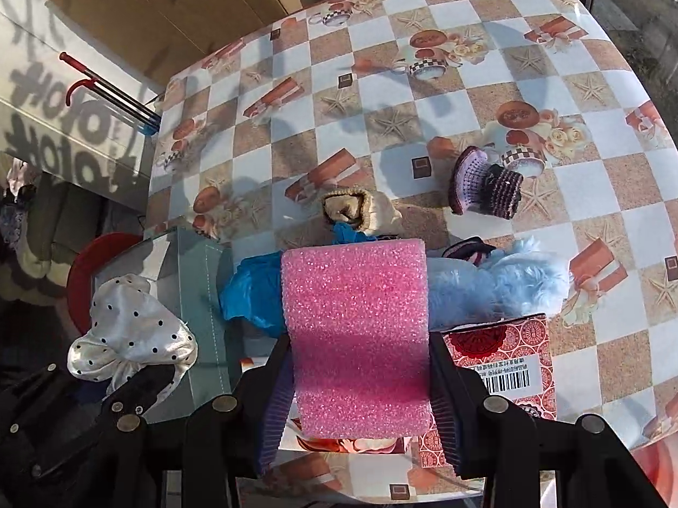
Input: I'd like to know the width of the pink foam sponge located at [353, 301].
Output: ~1.8 in
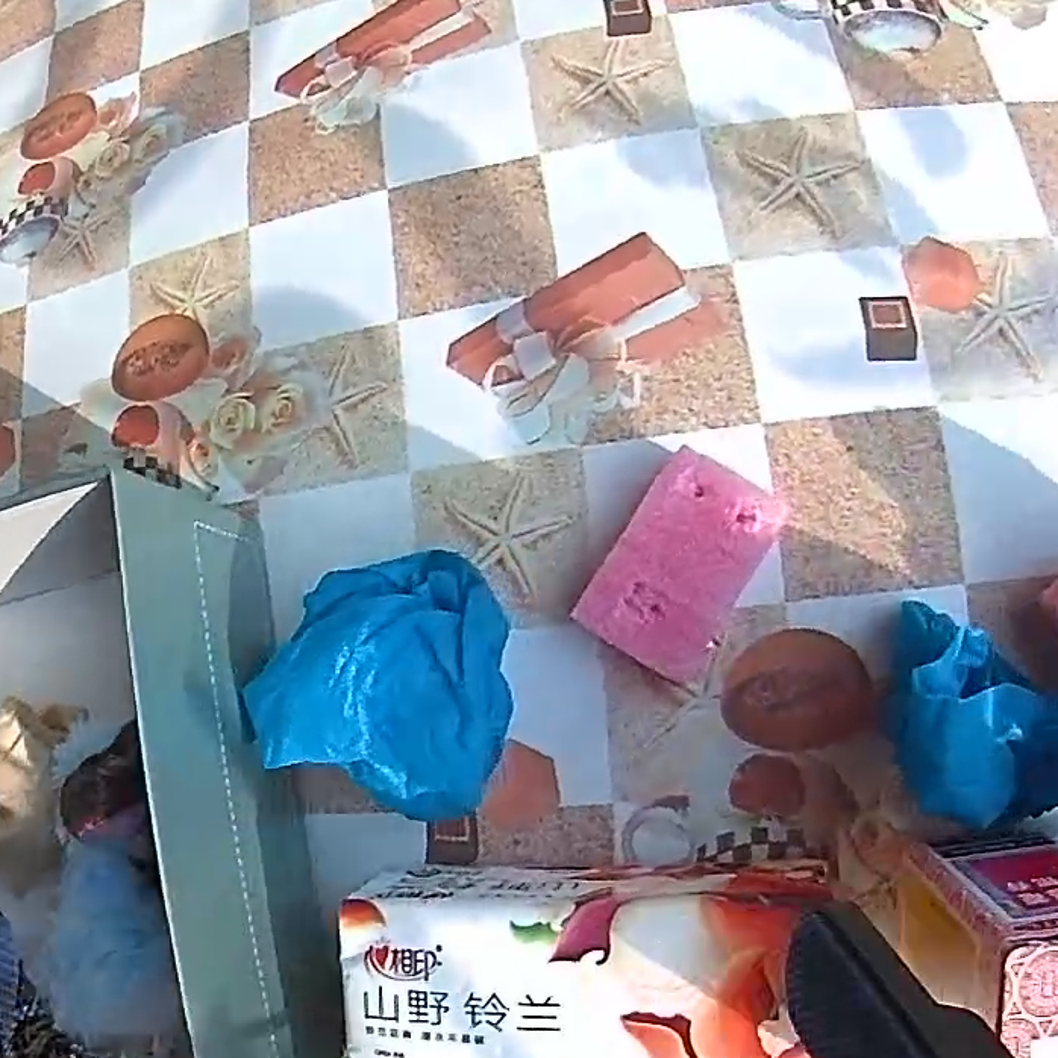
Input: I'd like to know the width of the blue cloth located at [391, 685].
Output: ~2.9 in
